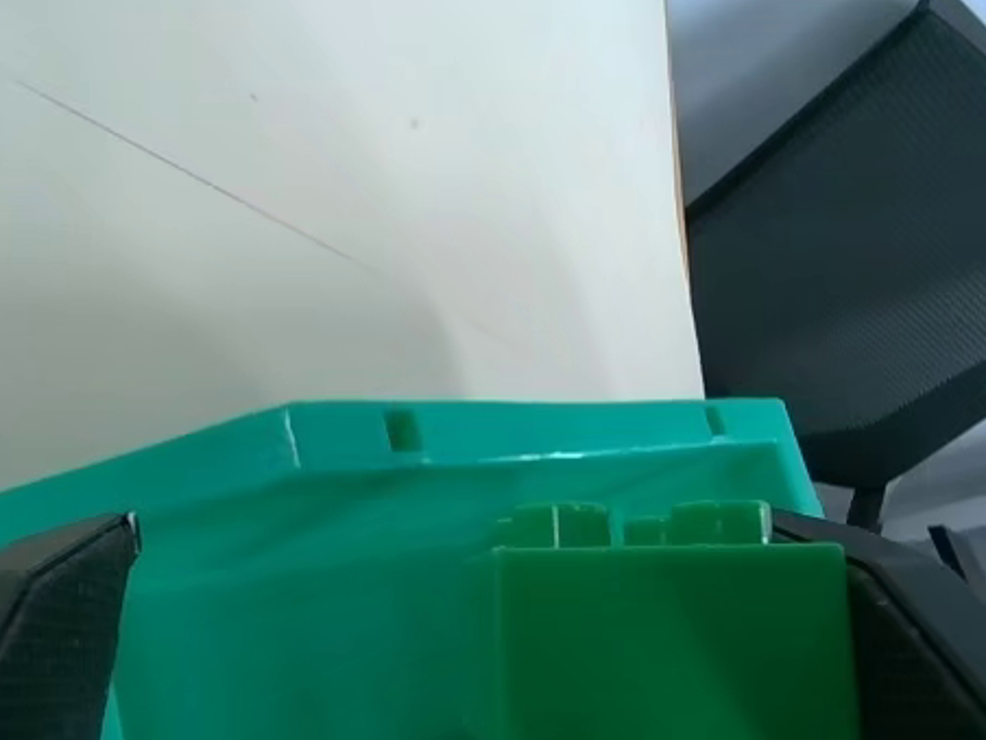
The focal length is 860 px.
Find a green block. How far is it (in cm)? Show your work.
Pixel: (681, 645)
Opposite edges: (483, 640), (849, 631)
Size in the image = √((849 − 483)² + (640 − 631)²) = 366 px
Physical size ≈ 3.3 cm
Depth = focal length × physical size / size in the image = 860 × 3.3 / 366 = 7.8 cm
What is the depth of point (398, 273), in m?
0.292
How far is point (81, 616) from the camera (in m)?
0.085
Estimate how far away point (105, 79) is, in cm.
23.2
